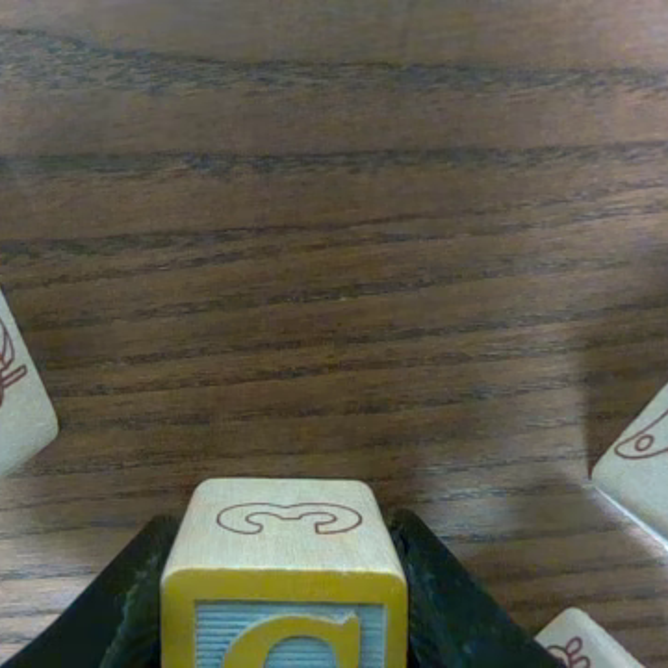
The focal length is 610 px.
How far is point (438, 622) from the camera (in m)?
0.063
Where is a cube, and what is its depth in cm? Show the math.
Position in the image: (282, 578)
Opposite edges: (164, 573), (401, 573)
Size in the image = 401 − 164 = 237 px
Real size ≈ 2.9 cm
Distance from the camera = focal length × real size / size in the image = 610 × 2.9 / 237 = 7.5 cm
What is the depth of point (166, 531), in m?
0.087
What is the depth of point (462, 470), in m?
0.100
